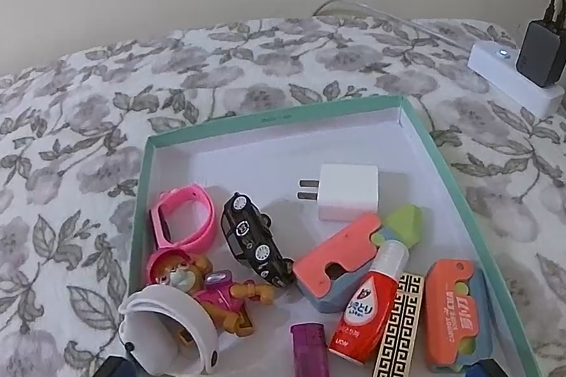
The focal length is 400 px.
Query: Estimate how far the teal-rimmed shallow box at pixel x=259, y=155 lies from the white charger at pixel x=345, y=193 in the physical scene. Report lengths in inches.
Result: 4.1 in
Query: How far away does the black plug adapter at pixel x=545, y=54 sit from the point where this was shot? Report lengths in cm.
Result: 31.6 cm
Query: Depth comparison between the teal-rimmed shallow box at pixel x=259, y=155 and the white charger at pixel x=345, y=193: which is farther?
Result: the teal-rimmed shallow box
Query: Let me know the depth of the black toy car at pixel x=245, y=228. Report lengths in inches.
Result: 10.2 in
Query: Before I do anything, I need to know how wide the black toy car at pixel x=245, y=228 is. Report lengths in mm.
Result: 29 mm
